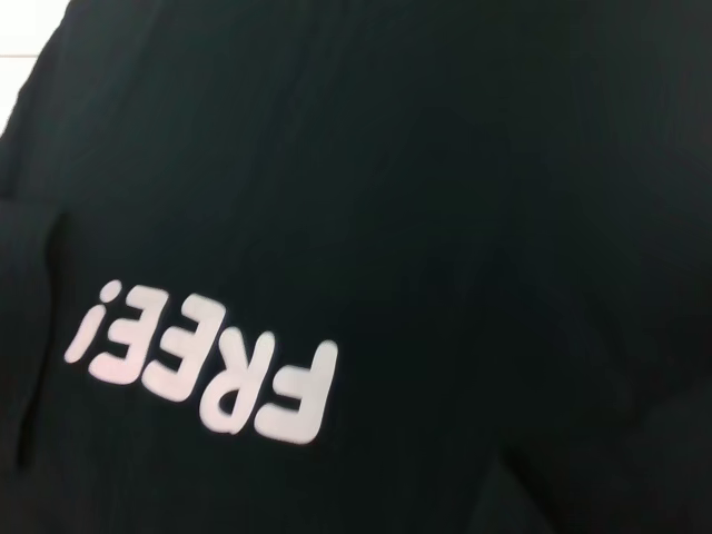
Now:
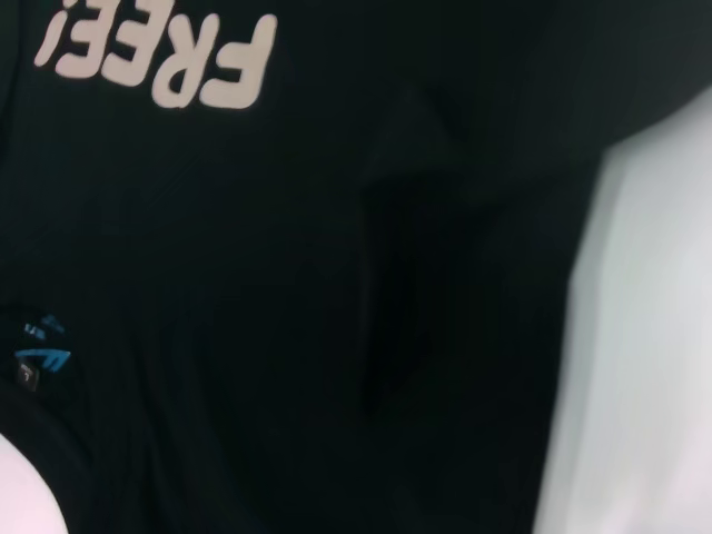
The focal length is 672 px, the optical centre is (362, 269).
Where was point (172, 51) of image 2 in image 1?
[223, 367]
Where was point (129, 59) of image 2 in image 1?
[174, 369]
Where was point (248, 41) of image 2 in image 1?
[307, 367]
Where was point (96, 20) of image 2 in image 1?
[137, 321]
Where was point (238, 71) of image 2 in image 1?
[297, 399]
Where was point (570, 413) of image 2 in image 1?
out of view
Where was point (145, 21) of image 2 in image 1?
[193, 330]
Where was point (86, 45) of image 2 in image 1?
[125, 346]
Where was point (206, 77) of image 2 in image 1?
[261, 401]
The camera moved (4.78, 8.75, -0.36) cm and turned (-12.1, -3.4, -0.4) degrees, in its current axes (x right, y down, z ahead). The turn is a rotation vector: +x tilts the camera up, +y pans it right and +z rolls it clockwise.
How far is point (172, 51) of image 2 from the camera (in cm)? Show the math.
Same point in image 1: (223, 367)
Lens distortion: small
Without the rotation = (223, 367) rotated by (12.1, 3.4, 0.4) degrees = (265, 223)
Disparity in y = 223 − 51 = 172 px
Pixels from centre = 223 − 269 = -46 px
Depth = (focal length × move down − pixels from centre × move ahead) / disparity = (672 × 8.75 − (-46) × (-0.36)) / 172 = (5880 − 16.56) / 172 = 5863.44 / 172 = 34.1 cm
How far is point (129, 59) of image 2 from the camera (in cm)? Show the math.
Same point in image 1: (174, 369)
Lens distortion: small
Without the rotation = (174, 369) rotated by (12.1, 3.4, 0.4) degrees = (218, 225)
Disparity in y = 225 − 59 = 166 px
Pixels from centre = 225 − 269 = -44 px
Depth = (focal length × move down − pixels from centre × move ahead) / disparity = (672 × 8.75 − (-44) × (-0.36)) / 166 = (5880 − 15.84) / 166 = 5864.16 / 166 = 35.3 cm
